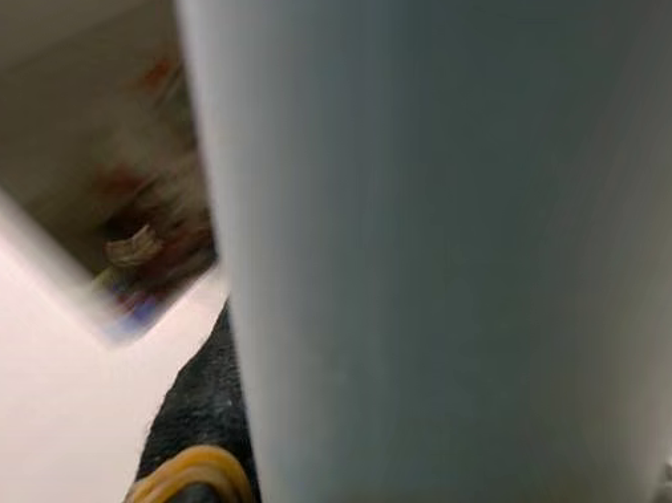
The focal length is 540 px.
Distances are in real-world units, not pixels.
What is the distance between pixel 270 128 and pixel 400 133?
1.3cm

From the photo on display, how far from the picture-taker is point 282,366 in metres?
0.062

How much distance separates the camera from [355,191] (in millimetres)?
48

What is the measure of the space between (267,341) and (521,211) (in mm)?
32

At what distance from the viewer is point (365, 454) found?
0.206ft

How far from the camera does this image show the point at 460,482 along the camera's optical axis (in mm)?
62

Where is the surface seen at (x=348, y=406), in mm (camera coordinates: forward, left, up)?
(60, -1, -17)

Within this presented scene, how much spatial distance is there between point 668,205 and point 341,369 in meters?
0.035

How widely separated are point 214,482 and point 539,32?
6.1cm

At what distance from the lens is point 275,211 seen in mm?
53

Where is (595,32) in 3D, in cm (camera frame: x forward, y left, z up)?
(4.1, -2.0, 1.7)

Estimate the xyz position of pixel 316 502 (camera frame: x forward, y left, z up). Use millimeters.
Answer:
(68, 2, -31)

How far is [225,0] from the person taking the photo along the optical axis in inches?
1.90

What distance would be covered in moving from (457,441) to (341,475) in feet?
0.050

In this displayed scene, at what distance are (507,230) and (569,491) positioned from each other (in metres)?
0.035

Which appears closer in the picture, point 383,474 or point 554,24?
point 554,24

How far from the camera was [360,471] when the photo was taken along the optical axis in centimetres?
6.4

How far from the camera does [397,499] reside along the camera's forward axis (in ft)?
0.212

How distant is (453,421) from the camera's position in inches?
2.26

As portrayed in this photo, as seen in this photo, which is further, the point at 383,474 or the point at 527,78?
the point at 383,474
